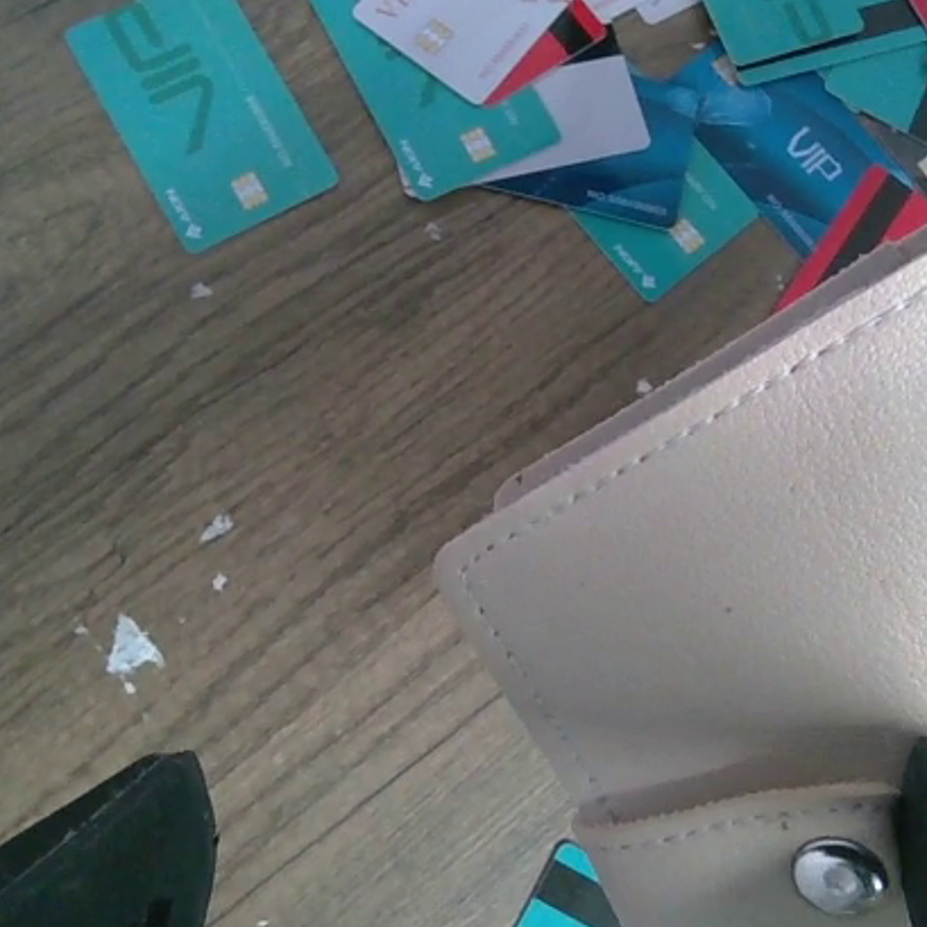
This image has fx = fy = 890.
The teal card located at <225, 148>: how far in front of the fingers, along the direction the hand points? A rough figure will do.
0.23 m
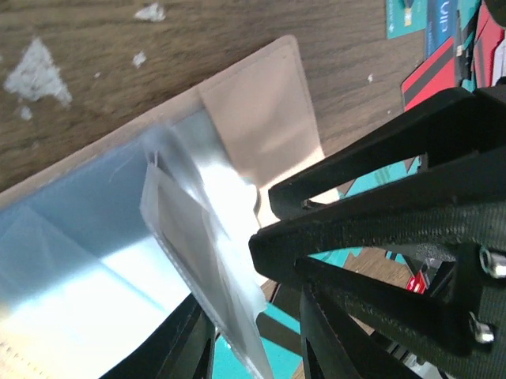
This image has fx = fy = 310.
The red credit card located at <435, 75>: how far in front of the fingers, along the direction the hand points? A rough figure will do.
0.20 m
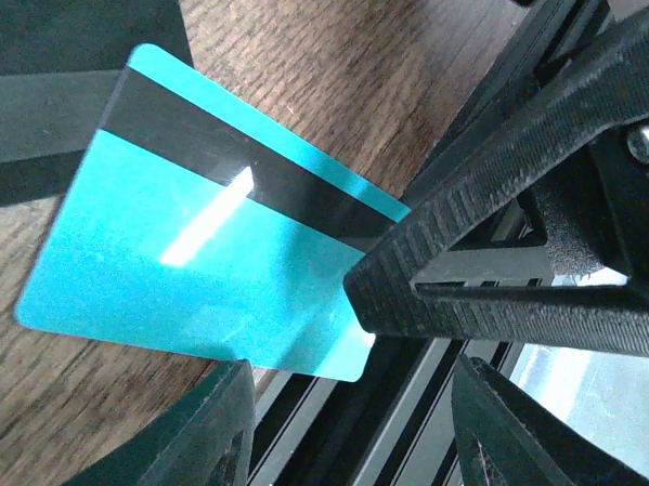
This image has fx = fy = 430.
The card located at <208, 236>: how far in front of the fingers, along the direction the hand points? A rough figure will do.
0.01 m
